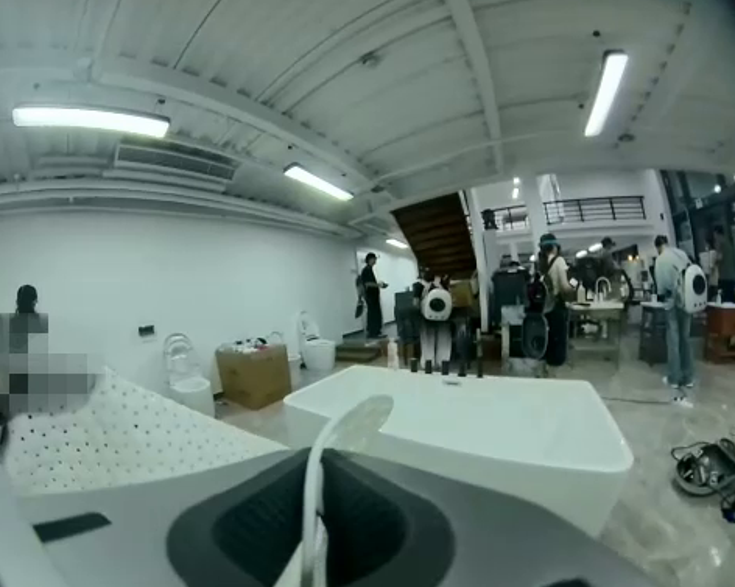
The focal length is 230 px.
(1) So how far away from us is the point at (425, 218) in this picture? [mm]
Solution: 4763 mm
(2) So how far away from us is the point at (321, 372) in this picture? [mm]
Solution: 3568 mm
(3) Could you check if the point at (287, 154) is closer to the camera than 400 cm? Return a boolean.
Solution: True
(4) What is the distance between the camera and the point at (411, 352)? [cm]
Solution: 397.0 cm
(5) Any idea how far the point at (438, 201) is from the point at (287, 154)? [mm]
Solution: 2948 mm
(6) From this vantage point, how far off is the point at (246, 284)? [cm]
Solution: 323.0 cm
